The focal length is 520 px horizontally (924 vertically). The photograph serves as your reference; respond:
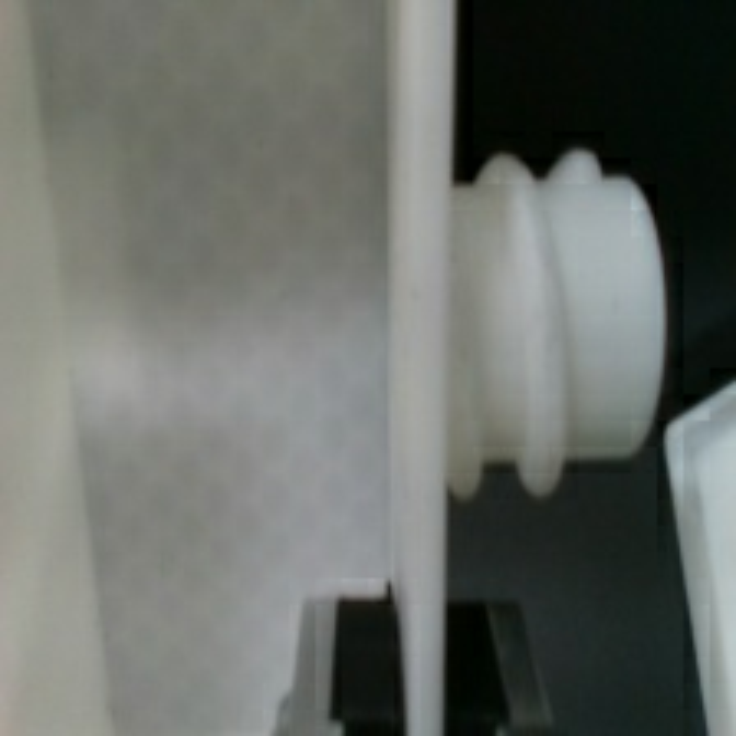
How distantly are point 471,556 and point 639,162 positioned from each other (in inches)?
2.06

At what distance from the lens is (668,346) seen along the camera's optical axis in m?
0.10

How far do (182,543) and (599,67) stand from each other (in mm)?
98

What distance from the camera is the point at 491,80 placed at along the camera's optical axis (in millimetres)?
90

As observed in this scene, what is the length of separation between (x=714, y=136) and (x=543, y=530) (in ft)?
0.17

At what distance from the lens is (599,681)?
11.3cm

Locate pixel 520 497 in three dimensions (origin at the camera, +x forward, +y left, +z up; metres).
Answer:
(0.104, -0.030, -0.015)

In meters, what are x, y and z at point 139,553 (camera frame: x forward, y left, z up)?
(0.112, 0.050, -0.023)

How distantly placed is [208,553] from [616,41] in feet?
0.32

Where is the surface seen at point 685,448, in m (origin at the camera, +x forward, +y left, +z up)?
(0.095, -0.057, -0.009)

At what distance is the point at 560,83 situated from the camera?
0.298 ft

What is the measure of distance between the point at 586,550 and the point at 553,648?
0.56 inches

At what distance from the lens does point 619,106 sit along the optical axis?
0.301ft

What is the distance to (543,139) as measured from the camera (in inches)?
3.64

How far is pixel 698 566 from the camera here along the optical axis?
97 millimetres

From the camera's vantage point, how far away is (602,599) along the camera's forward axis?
10.9 cm

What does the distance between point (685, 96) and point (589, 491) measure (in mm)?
44

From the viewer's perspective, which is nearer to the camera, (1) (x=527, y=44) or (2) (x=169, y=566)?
(1) (x=527, y=44)

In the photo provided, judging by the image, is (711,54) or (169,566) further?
(169,566)

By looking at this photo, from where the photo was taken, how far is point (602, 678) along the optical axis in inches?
4.42
